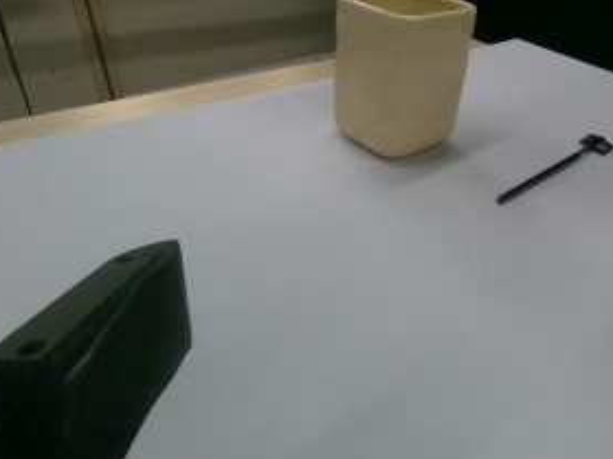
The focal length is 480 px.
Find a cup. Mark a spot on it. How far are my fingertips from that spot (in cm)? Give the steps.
Where the fingertips would meet: at (404, 257), depth ≈ 11.4 cm
Cup: at (405, 25), depth ≈ 31.0 cm
Ahead = object depth - fingertip depth = 31.0 - 11.4 = 19.6 cm
Right of the fingertips ≈ 1.8 cm
Down from the fingertips ≈ -13.9 cm
Straight-line distance = √(ahead² + right² + down²) = √(19.6² + 1.8² + (-13.9)²) = 24.1 cm
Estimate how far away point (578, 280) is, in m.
0.281
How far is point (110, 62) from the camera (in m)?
1.362
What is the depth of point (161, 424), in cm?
19.4
